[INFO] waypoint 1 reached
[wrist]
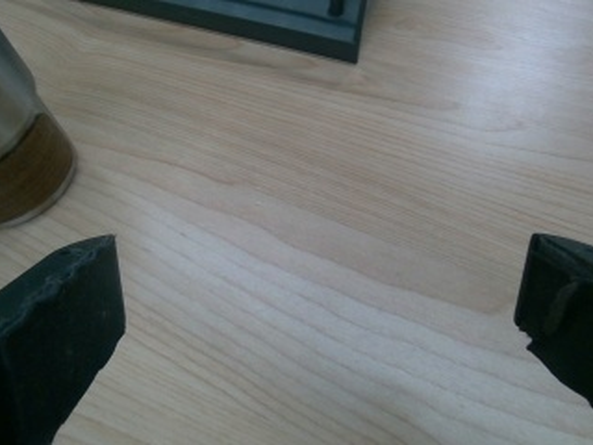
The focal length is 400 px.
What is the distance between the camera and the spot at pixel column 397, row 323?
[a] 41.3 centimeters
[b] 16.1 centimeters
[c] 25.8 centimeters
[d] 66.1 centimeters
b

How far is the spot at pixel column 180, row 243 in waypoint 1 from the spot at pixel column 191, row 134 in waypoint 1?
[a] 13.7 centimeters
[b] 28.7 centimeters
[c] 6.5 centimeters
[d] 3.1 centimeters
c

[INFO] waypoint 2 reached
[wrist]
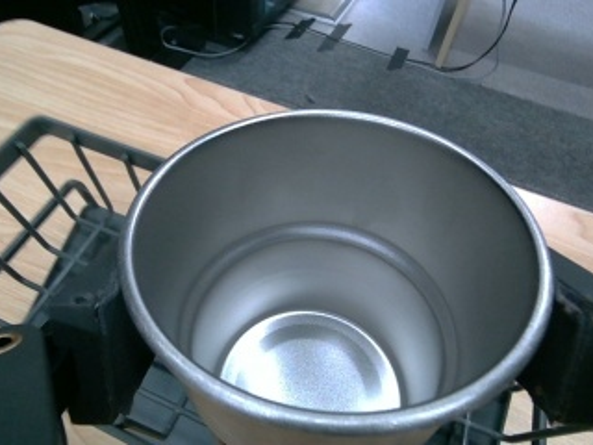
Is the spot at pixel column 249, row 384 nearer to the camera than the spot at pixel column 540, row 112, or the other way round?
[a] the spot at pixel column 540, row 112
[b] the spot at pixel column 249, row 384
b

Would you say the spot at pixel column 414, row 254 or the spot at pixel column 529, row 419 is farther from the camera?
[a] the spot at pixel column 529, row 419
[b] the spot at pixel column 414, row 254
a

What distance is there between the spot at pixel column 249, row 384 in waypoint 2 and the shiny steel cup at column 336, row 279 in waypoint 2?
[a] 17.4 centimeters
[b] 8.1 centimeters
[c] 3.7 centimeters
c

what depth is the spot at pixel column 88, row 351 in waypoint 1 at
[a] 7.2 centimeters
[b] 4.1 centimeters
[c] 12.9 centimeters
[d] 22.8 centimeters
a

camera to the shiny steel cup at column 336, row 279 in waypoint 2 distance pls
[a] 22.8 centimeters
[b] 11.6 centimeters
b

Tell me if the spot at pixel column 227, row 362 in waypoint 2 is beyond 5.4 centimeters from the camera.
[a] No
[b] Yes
b

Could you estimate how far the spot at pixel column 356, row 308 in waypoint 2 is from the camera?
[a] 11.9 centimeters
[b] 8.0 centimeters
a

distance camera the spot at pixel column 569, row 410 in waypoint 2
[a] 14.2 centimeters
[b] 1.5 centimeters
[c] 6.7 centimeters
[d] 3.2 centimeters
c

